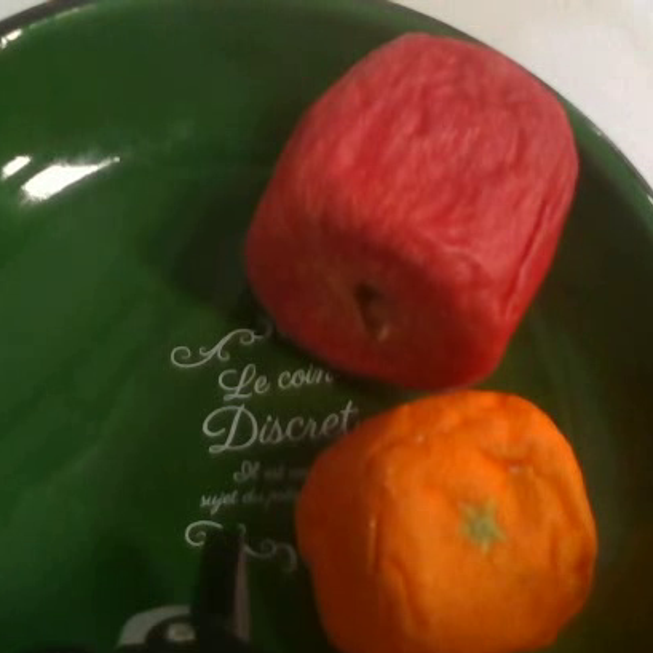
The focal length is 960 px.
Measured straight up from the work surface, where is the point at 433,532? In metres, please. ~0.050 meters
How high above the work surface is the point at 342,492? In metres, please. ~0.038 meters
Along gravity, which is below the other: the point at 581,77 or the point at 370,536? The point at 581,77
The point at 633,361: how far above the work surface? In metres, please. ~0.018 meters
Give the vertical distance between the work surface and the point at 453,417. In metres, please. ~0.049 meters
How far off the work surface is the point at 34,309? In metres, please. ~0.000 meters
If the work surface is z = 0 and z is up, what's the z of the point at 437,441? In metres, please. ~0.049 meters
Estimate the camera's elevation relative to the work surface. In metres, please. ~0.230 meters
